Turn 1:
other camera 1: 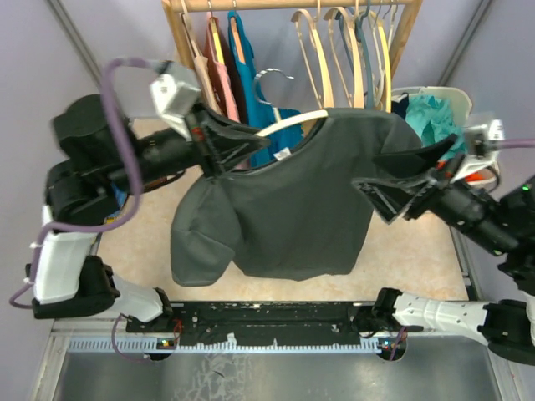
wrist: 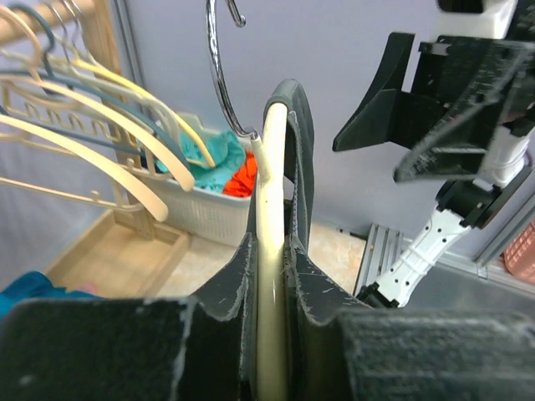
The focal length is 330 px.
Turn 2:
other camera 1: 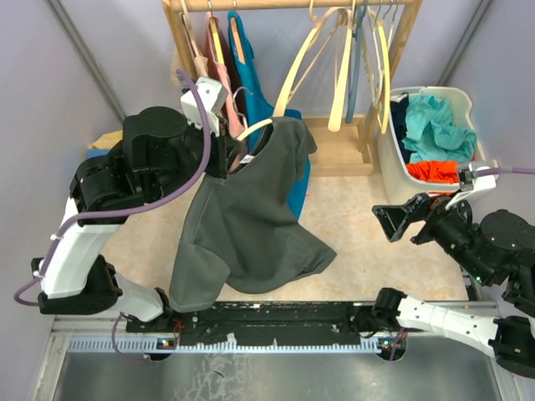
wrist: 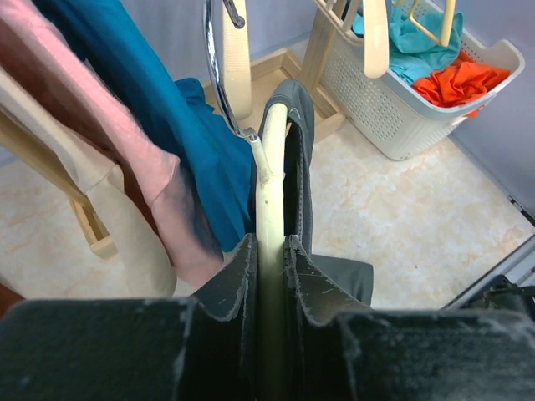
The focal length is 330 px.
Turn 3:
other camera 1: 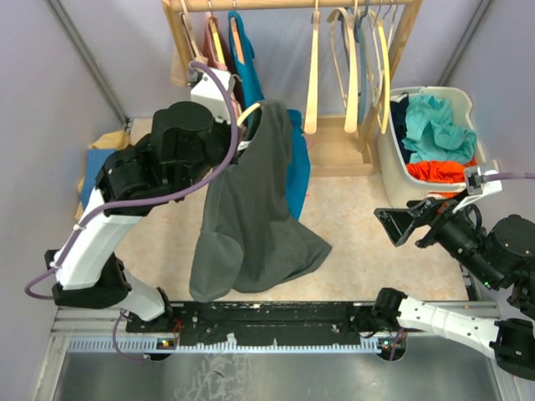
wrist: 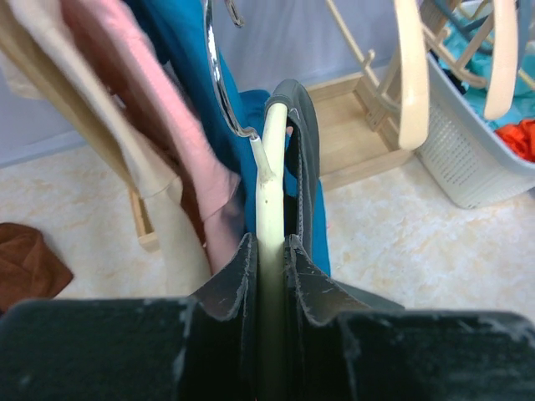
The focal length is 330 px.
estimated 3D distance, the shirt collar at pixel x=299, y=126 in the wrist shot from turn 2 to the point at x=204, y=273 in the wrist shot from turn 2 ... 11 in.
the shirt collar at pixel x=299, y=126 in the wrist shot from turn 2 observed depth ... 8 in.
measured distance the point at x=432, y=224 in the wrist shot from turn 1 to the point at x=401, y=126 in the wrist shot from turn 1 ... 13 in.
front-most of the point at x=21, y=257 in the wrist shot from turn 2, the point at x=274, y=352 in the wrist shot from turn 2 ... The point at x=274, y=352 in the wrist shot from turn 2.
